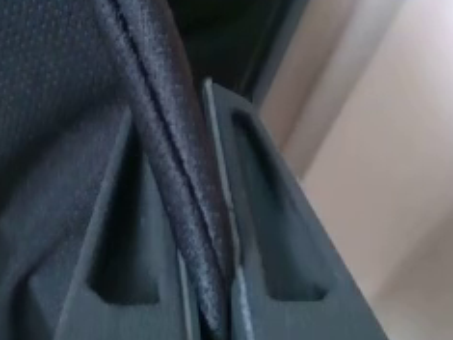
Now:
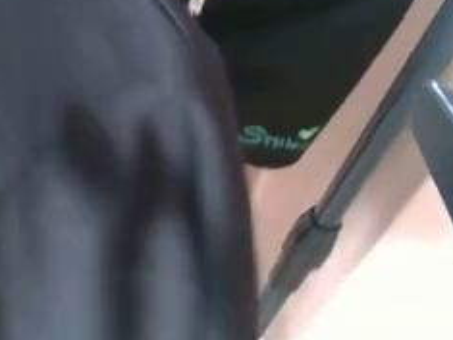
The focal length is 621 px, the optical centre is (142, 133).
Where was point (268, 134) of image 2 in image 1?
hidden
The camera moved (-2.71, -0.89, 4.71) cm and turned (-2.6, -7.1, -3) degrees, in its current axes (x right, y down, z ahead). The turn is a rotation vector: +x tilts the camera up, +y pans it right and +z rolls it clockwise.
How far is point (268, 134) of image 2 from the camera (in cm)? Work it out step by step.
In image 1: hidden, so can't triangulate
Depth by eye ~ 68.3 cm
